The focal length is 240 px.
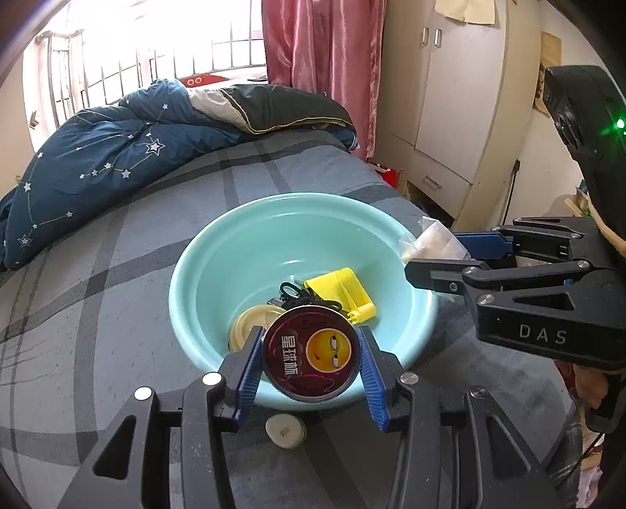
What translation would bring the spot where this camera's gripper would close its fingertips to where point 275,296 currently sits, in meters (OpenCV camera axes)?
(-0.044, 0.000, 0.188)

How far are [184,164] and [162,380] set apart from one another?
0.594m

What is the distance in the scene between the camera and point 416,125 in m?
0.893

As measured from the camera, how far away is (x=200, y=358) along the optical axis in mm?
162

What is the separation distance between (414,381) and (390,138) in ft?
4.283

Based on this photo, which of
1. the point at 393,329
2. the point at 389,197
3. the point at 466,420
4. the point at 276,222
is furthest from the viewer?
the point at 389,197

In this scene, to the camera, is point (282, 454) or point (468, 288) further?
point (282, 454)

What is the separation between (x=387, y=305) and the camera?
278mm

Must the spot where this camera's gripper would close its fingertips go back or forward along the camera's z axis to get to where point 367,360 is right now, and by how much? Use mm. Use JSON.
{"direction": "back", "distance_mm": 39}

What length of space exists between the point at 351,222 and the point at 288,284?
11.5 centimetres

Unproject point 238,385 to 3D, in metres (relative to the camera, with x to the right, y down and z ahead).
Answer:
(-0.024, 0.039, 0.073)

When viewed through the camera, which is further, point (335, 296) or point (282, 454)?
point (335, 296)

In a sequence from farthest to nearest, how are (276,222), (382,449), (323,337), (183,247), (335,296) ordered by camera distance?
1. (183,247)
2. (276,222)
3. (335,296)
4. (382,449)
5. (323,337)

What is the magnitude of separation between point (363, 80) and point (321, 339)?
117.8 cm

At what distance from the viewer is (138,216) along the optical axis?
445 mm

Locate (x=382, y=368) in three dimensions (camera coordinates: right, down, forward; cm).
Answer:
(2.7, 3.6, 8.1)

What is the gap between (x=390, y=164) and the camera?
1.163 metres

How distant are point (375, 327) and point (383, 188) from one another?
335 millimetres

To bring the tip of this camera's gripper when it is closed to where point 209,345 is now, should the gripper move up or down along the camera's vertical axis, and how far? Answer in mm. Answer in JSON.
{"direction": "down", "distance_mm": 31}

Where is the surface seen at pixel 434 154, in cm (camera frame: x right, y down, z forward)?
(55.5, -51.2, 87.8)

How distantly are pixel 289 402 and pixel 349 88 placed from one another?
114.5 cm

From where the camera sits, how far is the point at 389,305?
10.76 inches

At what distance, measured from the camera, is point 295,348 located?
0.338 feet

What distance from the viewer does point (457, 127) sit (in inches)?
27.48

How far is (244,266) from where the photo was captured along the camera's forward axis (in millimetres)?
315

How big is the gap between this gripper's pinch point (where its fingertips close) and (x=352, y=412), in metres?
0.144

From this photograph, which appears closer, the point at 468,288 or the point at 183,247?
the point at 468,288
